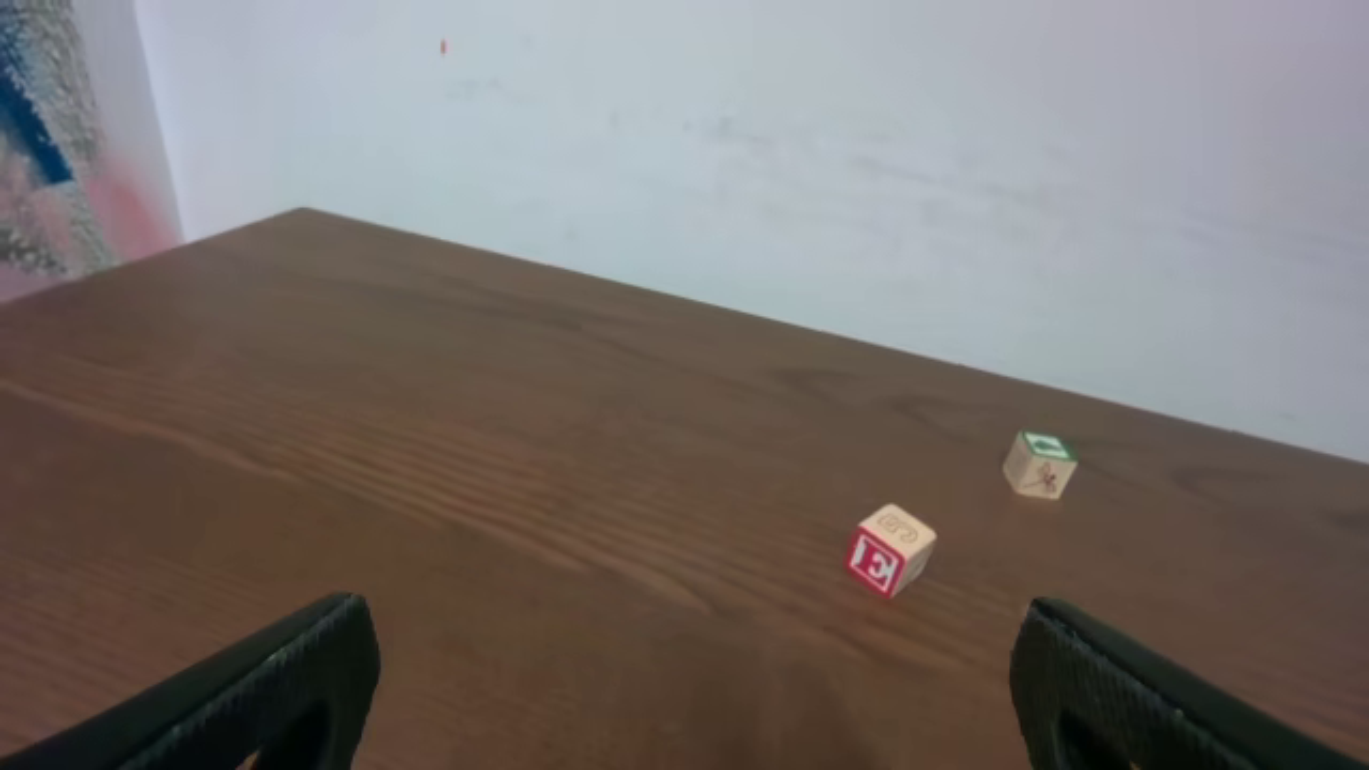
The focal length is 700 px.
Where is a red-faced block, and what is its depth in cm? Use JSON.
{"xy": [890, 544], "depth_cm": 33.9}
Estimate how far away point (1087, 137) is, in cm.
53.3
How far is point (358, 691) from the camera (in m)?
0.092
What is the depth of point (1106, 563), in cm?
39.6
